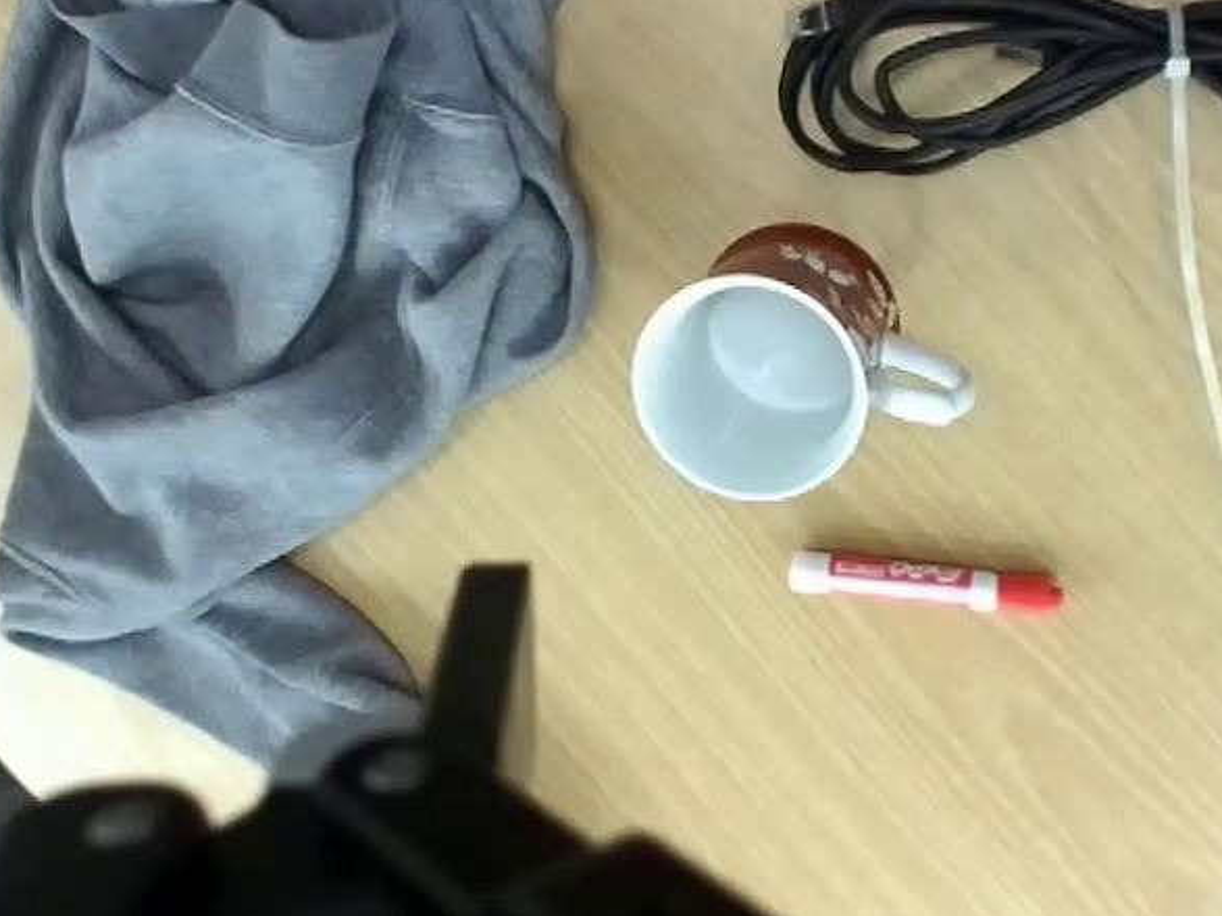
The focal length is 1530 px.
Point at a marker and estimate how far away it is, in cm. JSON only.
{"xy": [902, 579], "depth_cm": 68.4}
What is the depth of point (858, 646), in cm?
72.3
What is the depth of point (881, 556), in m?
0.70
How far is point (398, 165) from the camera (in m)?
0.61
